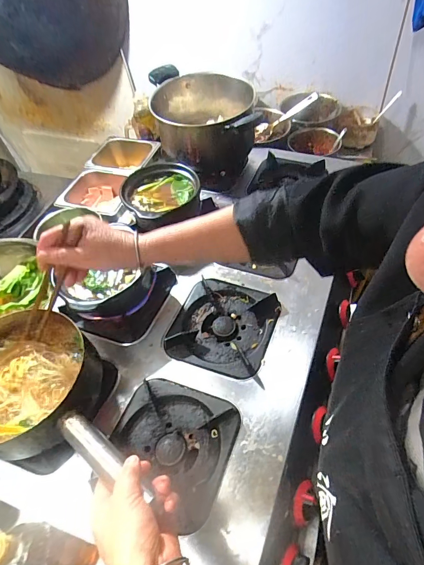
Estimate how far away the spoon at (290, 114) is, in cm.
108.0
